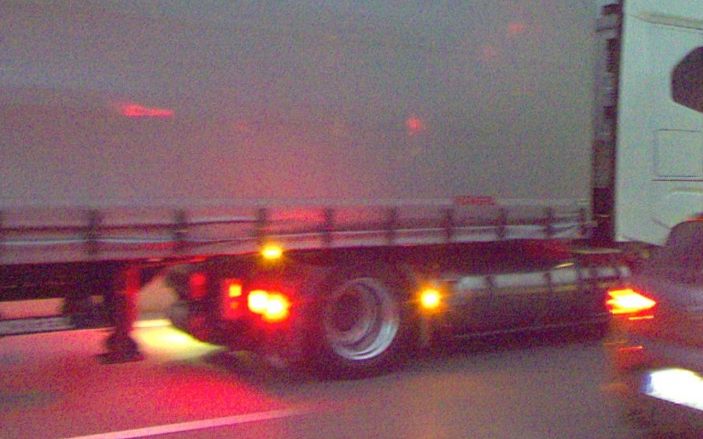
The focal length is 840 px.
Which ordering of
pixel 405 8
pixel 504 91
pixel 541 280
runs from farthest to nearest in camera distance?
pixel 504 91 > pixel 405 8 > pixel 541 280

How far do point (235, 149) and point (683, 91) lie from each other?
4.25 metres

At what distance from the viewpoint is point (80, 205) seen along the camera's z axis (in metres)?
5.25

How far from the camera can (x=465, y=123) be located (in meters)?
7.40

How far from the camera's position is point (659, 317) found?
294 cm

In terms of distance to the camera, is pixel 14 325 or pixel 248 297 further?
pixel 248 297

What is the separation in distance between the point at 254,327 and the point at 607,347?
3415 mm

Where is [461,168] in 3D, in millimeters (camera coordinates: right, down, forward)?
(1015, -452, 7678)

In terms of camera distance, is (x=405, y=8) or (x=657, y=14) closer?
(x=405, y=8)

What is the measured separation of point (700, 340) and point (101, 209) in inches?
146

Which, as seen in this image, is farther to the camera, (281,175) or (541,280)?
(281,175)

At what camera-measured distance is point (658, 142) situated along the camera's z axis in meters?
7.80

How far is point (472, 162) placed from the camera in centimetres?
762

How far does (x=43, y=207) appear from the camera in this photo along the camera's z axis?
5.16 meters

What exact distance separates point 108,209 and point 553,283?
3215 millimetres

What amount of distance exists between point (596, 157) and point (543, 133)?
679mm

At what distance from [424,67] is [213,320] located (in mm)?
2421

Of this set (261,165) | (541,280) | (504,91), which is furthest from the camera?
(504,91)

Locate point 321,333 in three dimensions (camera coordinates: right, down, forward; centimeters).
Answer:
(-22, 82, 633)

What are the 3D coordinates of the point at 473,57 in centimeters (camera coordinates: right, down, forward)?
(109, -138, 737)

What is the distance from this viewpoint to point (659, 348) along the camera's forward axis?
280cm

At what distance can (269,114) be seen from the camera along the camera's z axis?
581 centimetres

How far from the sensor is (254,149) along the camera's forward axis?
5744 mm
